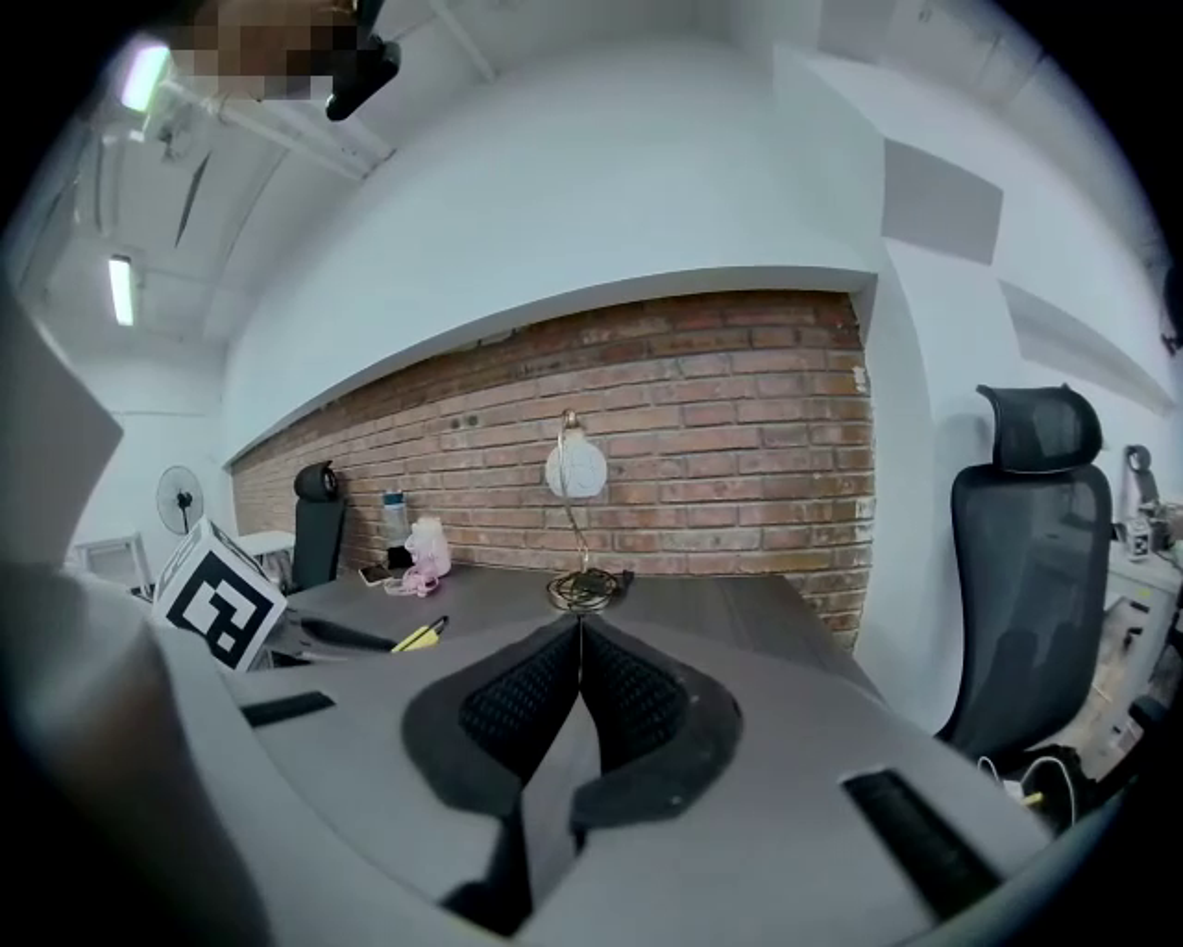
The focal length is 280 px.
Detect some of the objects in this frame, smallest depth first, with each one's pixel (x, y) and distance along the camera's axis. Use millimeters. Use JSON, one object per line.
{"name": "yellow black marker", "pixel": [424, 637], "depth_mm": 227}
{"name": "white desk lamp", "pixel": [575, 468], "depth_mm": 545}
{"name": "clear water bottle", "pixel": [394, 505], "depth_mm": 816}

